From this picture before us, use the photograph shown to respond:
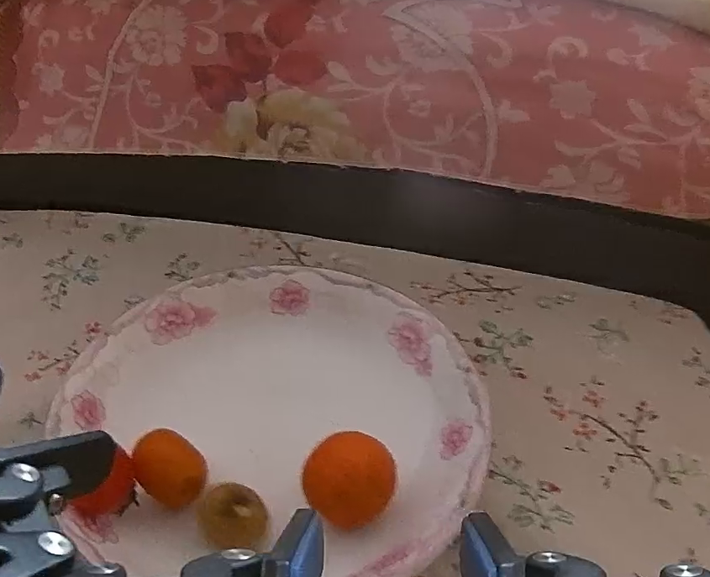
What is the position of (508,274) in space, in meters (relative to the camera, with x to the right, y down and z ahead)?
(0.090, -0.009, 0.361)

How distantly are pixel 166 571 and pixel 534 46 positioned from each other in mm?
304

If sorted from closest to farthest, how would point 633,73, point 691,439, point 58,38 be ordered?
point 691,439 < point 633,73 < point 58,38

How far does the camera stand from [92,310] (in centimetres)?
33.7

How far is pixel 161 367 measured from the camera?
11.25 inches

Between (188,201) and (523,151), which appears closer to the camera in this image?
(523,151)

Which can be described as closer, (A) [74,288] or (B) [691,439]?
(B) [691,439]

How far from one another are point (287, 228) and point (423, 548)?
237 millimetres

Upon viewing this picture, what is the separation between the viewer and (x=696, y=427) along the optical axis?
27.2 cm

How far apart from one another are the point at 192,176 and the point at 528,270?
213 mm

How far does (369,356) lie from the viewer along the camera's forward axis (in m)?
0.293

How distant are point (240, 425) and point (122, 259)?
0.531 feet

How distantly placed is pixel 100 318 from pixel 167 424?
0.327ft

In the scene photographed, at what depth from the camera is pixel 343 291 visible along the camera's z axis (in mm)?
308

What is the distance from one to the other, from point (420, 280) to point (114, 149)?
0.693 ft

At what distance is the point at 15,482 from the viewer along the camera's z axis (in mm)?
118

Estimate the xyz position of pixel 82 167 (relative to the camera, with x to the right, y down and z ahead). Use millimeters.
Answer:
(-184, -87, 393)

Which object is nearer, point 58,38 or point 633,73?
point 633,73

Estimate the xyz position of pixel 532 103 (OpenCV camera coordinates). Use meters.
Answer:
(0.093, -0.102, 0.319)

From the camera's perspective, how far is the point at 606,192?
322 mm

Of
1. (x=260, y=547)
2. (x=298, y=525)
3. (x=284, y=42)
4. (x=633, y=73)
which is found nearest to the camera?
(x=298, y=525)

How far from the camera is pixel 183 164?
37.8cm

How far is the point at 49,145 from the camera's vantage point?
1.259 ft
